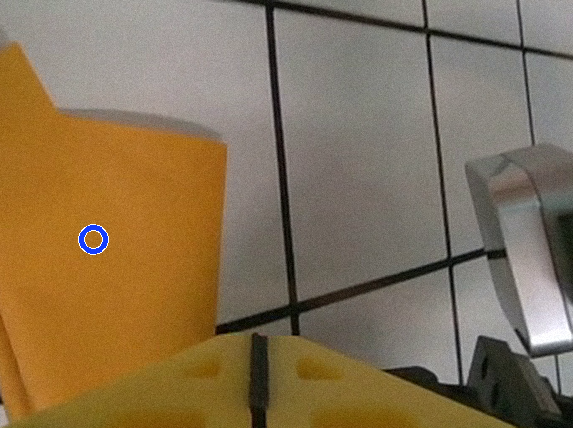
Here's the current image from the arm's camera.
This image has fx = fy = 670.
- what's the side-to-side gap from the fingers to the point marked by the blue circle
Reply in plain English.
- Something like 41 millimeters to the left.
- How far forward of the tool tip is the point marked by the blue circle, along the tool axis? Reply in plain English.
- Around 66 millimeters to go.
